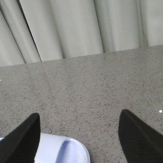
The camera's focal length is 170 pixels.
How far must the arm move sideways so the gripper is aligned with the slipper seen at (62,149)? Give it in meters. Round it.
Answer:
Left 0.03 meters.
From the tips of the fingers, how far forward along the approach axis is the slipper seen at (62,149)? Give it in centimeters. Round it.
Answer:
13 centimeters.
